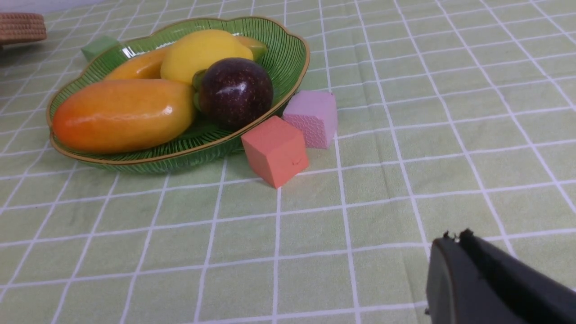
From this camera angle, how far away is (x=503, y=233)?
0.830 feet

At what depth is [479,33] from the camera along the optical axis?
0.428 metres

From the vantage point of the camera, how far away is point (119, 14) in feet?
2.134

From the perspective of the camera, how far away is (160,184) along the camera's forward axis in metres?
0.339

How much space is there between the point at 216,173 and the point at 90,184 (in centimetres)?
11.4

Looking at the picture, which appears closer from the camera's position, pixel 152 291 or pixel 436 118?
pixel 152 291

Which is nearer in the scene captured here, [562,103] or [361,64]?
[562,103]

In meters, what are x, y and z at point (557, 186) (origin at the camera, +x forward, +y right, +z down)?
(0.271, 0.173, 0.011)

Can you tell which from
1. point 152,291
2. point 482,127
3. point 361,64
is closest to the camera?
point 152,291

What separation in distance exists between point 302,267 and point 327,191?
6.5 cm

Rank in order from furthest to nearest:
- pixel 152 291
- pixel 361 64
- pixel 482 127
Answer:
pixel 361 64 > pixel 482 127 > pixel 152 291

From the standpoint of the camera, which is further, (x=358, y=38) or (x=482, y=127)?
(x=358, y=38)

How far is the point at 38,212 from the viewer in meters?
0.339

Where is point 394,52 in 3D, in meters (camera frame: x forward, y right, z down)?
(0.430, 0.103, -0.123)

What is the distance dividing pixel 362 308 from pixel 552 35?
13.57 inches

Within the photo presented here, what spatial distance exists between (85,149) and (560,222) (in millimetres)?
352

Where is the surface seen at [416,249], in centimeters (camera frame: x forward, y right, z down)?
(25.5, 7.5, 5.0)

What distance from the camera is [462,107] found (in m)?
0.346

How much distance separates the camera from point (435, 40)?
434mm

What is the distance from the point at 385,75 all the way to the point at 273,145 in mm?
165

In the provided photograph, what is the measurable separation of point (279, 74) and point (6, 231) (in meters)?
0.277

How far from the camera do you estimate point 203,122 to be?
0.390m

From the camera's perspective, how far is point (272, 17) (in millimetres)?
550
